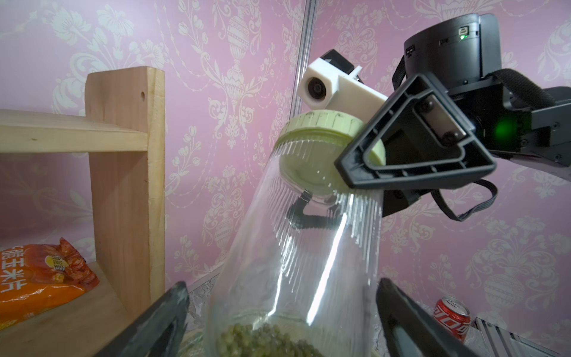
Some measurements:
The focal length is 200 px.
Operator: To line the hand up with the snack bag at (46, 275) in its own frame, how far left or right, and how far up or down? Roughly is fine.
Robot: left 28cm and down 12cm
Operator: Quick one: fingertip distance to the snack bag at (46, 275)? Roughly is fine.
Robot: 32cm
